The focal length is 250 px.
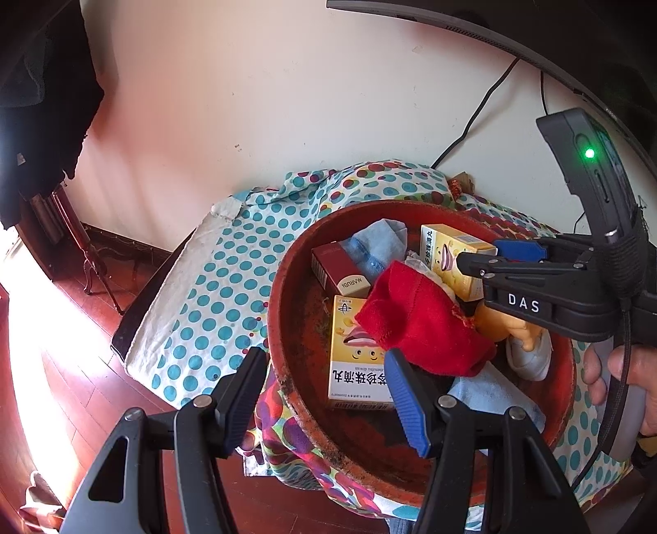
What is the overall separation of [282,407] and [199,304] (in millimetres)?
297

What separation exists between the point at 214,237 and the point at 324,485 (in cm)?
49.9

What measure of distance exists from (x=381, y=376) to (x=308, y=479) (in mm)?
308

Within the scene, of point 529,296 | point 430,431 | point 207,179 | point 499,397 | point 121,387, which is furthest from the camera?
point 121,387

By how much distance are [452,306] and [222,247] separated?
452 mm

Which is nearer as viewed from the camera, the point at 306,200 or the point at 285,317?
the point at 285,317

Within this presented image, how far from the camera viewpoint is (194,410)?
0.066 metres

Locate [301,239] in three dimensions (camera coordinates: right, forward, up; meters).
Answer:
(-0.022, 0.232, 0.042)

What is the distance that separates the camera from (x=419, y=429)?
67 millimetres

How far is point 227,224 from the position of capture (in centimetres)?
53.6

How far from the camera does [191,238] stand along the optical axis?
498 millimetres

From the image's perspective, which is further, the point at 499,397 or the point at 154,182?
the point at 154,182

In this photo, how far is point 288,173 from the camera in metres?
0.504

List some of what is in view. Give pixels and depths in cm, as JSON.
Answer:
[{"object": "yellow medicine box", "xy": [453, 252], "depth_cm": 20.7}, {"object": "round red bowl", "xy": [283, 288], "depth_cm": 19.4}, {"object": "red cloth", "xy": [419, 324], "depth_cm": 16.2}]

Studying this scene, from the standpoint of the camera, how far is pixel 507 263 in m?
0.127

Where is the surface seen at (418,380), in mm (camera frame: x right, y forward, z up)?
(36, 86, -36)

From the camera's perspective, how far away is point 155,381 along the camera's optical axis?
11.85 inches

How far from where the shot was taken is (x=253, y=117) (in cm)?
44.8
